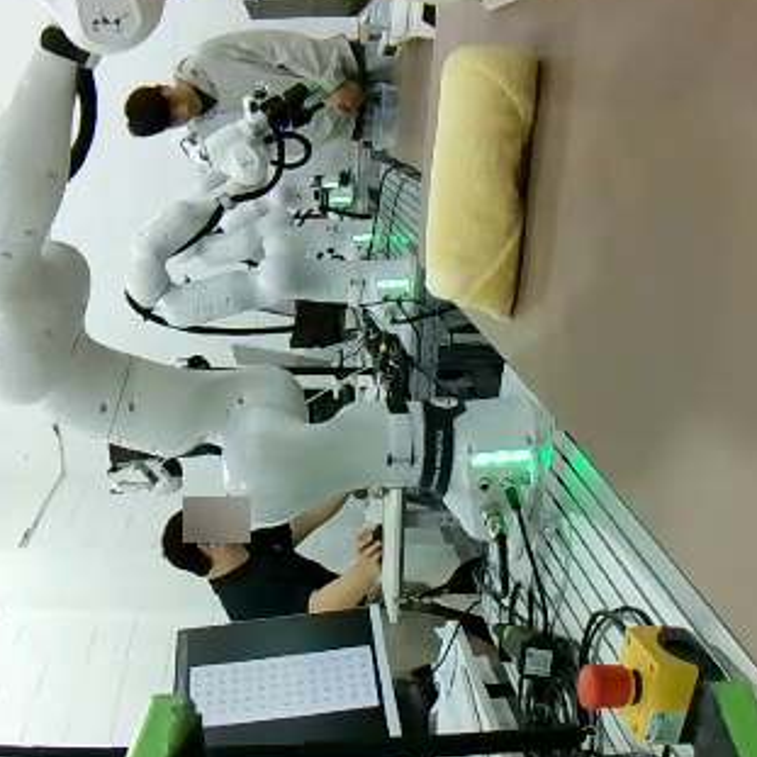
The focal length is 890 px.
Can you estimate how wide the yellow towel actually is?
About 8.0 cm across.

